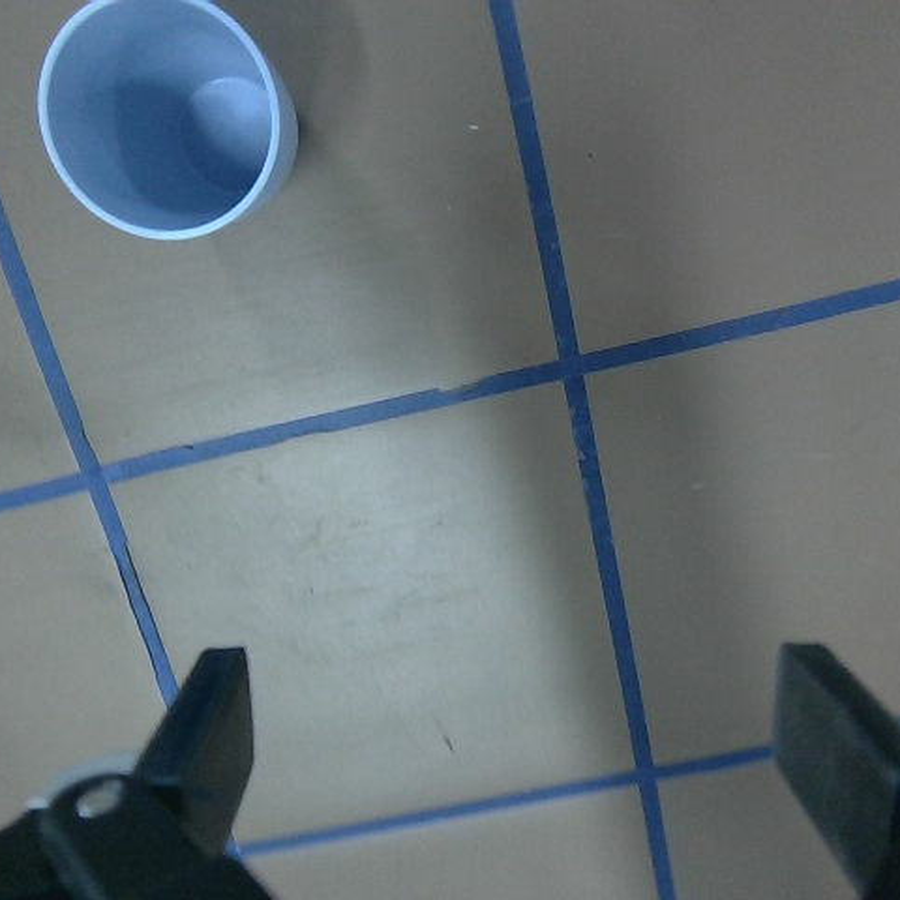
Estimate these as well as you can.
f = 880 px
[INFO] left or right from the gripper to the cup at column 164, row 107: Left.
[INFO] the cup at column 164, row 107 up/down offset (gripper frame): Up by 133 mm.
